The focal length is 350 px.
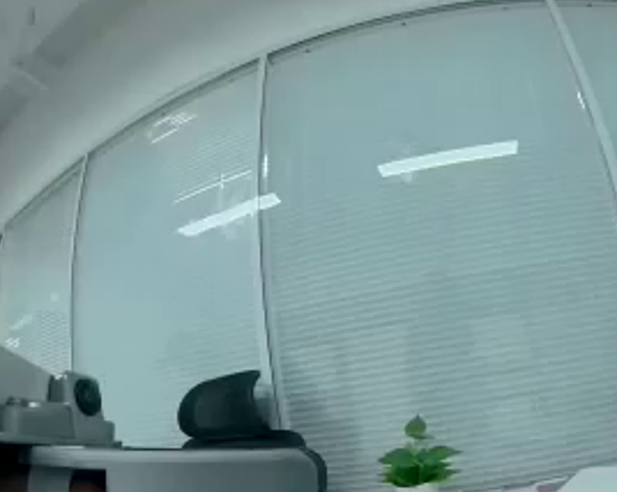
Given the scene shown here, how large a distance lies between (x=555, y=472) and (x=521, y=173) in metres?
0.862

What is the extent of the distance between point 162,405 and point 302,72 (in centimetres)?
129.4

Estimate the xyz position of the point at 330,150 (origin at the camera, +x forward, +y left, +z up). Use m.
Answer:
(1.197, -0.061, 0.312)

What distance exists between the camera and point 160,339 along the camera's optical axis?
129.5 centimetres

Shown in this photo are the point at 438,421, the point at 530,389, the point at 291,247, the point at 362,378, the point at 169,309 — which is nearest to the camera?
the point at 530,389

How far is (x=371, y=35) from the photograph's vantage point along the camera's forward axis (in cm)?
130.9

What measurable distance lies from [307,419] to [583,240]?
3.119 feet

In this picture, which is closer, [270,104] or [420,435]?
[420,435]

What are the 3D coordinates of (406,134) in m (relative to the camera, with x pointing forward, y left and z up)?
(1.090, -0.284, 0.359)

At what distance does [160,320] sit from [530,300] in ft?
4.082

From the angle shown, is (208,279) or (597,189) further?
(208,279)

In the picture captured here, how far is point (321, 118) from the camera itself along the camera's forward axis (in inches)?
49.67

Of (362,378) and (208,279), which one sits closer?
(362,378)

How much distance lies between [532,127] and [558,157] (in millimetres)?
128

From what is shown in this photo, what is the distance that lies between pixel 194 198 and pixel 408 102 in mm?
825

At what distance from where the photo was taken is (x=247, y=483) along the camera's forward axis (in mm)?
114

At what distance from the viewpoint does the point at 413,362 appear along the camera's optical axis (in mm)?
868

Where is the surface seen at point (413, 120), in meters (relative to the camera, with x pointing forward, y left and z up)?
(1.096, -0.305, 0.410)

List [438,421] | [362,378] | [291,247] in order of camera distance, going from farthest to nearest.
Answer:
[291,247]
[362,378]
[438,421]

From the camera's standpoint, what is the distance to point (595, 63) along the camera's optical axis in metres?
0.889

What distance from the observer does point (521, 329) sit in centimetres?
75.8

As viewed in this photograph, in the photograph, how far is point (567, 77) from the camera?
0.917 meters

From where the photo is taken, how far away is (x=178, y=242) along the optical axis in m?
1.376
